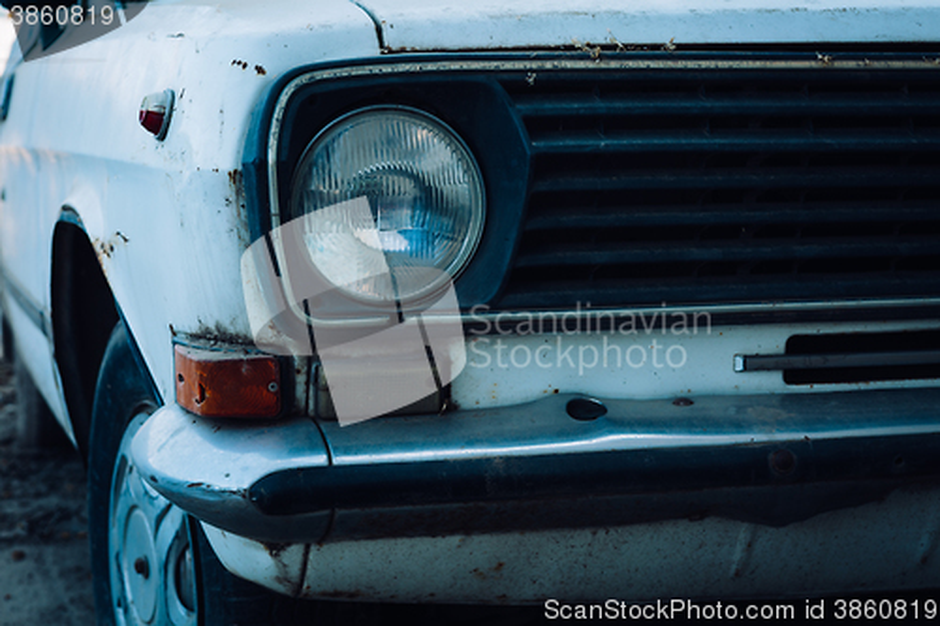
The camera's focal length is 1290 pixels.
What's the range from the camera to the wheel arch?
1.701 m
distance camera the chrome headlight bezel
1.136 m
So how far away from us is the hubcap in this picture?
1.488 m
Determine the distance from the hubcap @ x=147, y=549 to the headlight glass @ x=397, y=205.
0.590 m
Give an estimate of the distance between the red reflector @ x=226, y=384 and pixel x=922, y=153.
0.682 m
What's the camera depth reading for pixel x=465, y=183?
1.152 m
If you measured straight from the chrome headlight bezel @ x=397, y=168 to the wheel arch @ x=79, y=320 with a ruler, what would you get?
0.735 m
